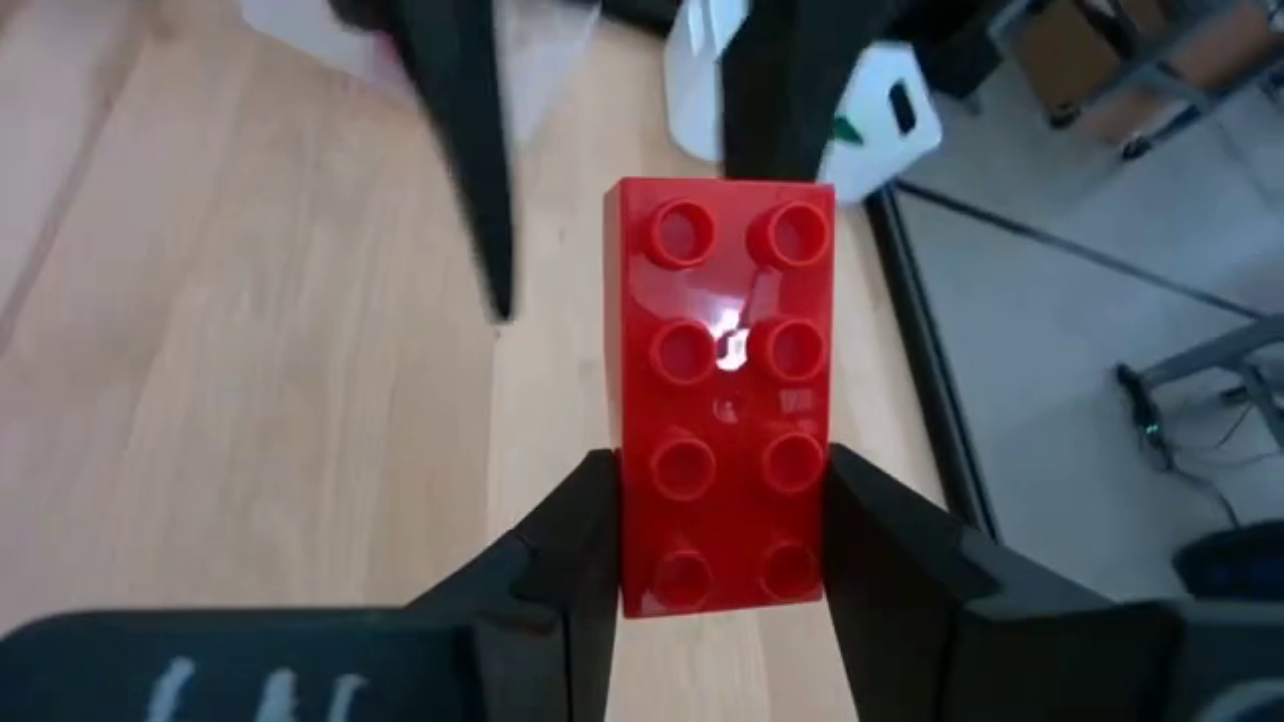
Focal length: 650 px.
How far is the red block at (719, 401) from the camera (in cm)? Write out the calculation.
Physical size ≈ 6.0 cm
Edges: (719, 181), (719, 608)
Size in the image = 608 - 181 = 427 px
Distance from the camera = focal length × physical size / size in the image = 650 × 6.0 / 427 = 9.1 cm
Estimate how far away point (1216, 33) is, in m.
2.62
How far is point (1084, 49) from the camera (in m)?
2.85
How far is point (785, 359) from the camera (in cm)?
9.3
